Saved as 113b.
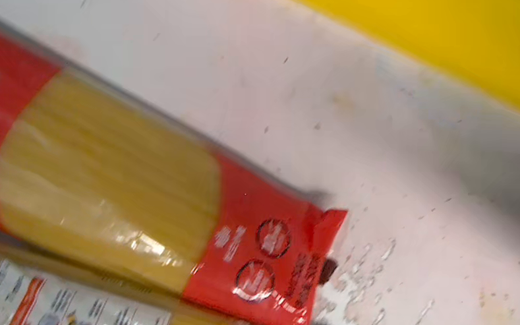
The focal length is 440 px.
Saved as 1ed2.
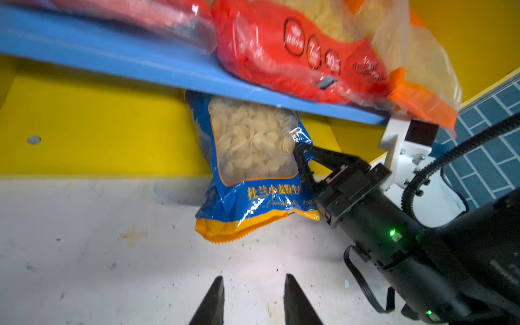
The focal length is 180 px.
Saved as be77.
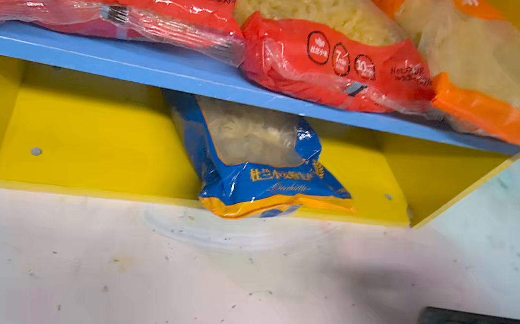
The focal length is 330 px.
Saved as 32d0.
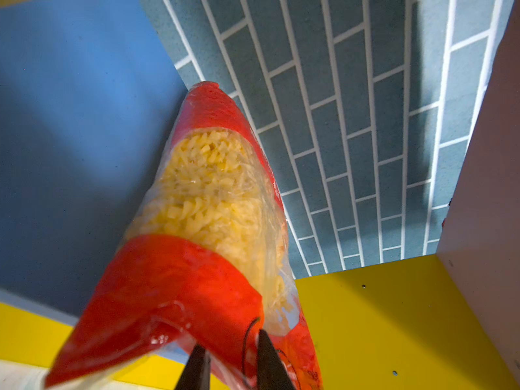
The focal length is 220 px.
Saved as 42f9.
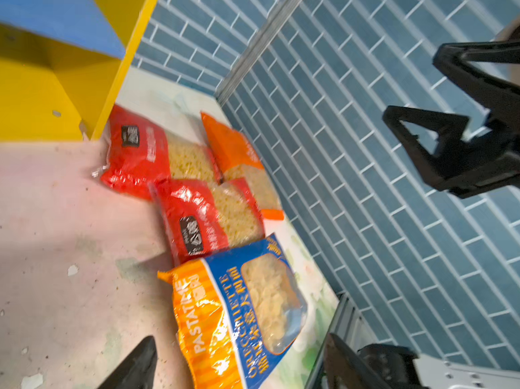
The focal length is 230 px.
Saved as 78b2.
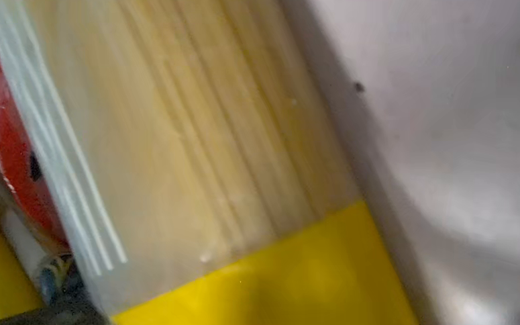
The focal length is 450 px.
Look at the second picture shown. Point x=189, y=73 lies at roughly 4.8 inches from the camera.
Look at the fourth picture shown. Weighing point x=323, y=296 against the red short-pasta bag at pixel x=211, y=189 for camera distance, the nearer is the red short-pasta bag at pixel x=211, y=189.
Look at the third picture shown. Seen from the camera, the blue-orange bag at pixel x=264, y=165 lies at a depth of 12.3 inches.
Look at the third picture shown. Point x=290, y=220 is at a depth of 15.4 inches.
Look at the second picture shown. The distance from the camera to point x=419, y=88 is 6.1 inches.
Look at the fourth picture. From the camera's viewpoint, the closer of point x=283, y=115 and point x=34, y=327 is point x=34, y=327.
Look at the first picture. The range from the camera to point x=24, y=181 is 9.6 inches.
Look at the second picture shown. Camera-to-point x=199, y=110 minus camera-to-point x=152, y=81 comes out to 3.3 inches.
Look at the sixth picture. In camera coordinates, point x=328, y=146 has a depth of 4.1 inches.
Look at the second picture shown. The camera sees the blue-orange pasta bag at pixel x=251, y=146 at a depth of 7.6 inches.
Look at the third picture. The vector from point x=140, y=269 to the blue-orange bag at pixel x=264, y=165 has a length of 5.7 inches.
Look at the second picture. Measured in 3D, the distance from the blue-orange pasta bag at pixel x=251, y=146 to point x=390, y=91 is 5.1 inches.
